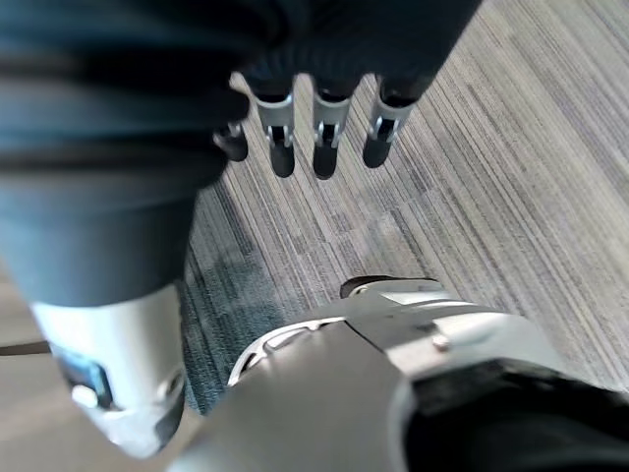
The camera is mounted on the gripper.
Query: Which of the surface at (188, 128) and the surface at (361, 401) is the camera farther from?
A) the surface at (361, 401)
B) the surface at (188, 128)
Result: A
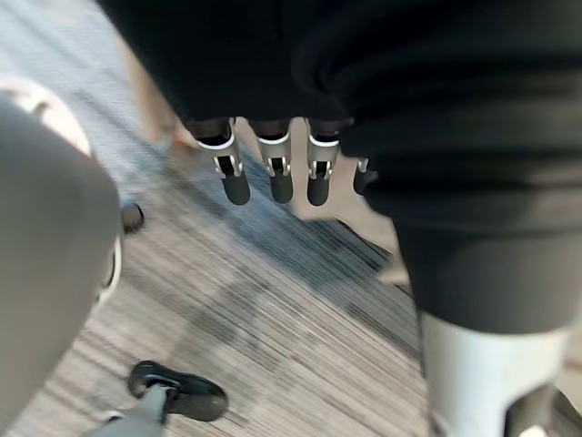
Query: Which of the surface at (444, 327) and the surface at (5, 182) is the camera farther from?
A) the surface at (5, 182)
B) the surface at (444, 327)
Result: A
